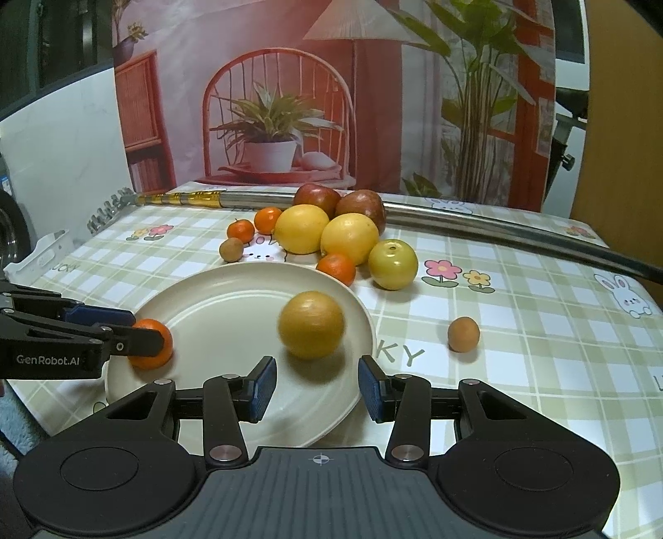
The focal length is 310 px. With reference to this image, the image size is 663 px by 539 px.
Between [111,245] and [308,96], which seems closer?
[111,245]

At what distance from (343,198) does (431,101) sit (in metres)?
0.453

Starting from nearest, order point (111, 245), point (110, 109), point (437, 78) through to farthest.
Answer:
point (111, 245), point (437, 78), point (110, 109)

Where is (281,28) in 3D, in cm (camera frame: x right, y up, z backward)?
(-8.4, 61.9, -53.7)

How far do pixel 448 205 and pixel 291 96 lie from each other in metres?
0.461

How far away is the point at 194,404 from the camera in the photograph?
0.083m

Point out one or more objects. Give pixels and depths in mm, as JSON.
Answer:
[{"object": "yellow-brown round fruit", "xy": [312, 324], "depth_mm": 187}, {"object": "orange", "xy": [153, 362], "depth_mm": 202}, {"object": "cream plate", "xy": [224, 299], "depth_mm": 277}, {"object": "small brown fruit", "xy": [463, 334], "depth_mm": 209}]

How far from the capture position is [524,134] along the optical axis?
0.545 m

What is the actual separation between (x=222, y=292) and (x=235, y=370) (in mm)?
91

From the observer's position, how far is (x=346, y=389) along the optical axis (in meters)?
0.188

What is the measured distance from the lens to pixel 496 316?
9.77 inches

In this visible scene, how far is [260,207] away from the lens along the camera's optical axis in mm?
474

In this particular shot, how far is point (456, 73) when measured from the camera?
1.703 ft

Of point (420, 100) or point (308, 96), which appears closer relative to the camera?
point (420, 100)

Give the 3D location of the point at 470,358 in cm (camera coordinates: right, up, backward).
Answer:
(11.7, -5.2, -21.3)

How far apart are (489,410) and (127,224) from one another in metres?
0.596

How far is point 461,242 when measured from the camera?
365 millimetres

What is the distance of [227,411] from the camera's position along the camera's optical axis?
0.071 meters
